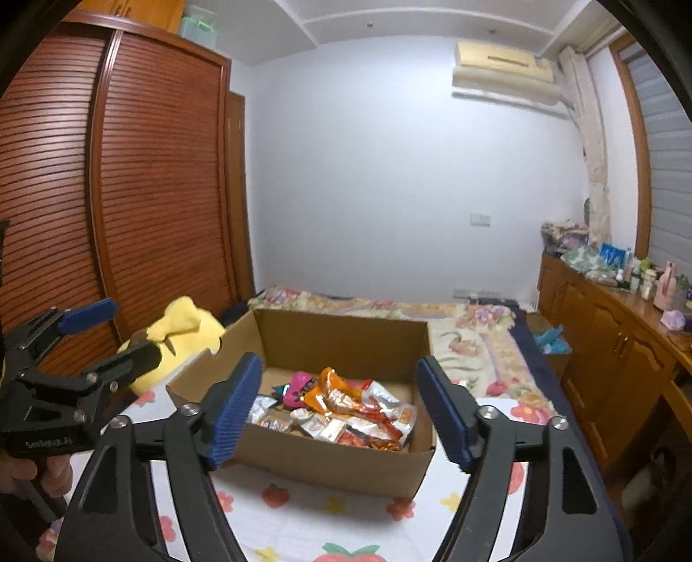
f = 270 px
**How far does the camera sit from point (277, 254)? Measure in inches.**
It's roughly 92.0in from the lens.

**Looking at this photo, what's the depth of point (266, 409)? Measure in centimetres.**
36.4cm, roughly.

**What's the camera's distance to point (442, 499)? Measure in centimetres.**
Estimated at 22.0cm.

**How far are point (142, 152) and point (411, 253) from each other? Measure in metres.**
Approximately 1.861m.

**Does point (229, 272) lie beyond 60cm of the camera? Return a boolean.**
True

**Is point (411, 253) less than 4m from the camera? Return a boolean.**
True

